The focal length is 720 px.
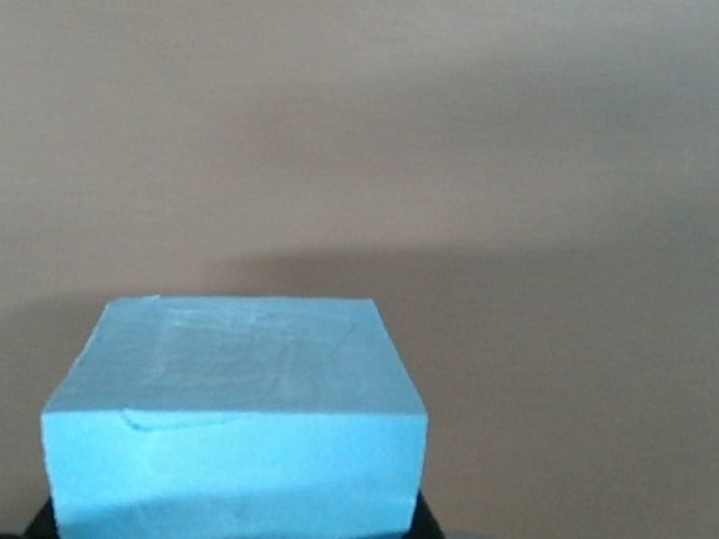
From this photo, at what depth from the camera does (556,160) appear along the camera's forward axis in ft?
0.782

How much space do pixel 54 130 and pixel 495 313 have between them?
5.98 inches

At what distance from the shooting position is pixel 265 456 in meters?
0.113

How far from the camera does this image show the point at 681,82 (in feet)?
0.791

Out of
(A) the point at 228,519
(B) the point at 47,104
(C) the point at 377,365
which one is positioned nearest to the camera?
(A) the point at 228,519

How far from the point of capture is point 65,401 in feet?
0.353

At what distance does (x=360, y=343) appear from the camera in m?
0.148

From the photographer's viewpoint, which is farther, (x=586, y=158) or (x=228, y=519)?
(x=586, y=158)

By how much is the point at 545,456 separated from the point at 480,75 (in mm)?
132

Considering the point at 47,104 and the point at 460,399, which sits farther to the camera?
the point at 460,399

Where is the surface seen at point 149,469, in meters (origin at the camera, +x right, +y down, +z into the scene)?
(-0.032, 0.031, 0.109)

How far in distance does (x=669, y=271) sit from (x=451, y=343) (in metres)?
0.079

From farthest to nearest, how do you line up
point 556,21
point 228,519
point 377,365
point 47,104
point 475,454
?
point 475,454 → point 556,21 → point 47,104 → point 377,365 → point 228,519

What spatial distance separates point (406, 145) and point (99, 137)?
0.312ft

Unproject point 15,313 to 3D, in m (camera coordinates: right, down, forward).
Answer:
(-0.107, 0.014, 0.214)

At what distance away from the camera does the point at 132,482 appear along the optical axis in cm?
10.9

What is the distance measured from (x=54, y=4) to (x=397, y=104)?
0.107m

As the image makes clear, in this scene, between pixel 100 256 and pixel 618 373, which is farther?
pixel 618 373

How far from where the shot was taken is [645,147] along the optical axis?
24.3 cm

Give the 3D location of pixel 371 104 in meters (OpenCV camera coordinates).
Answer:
(0.003, -0.051, 0.223)

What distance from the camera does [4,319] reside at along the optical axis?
21.4 cm

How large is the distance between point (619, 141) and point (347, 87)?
92 millimetres

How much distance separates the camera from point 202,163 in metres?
0.217
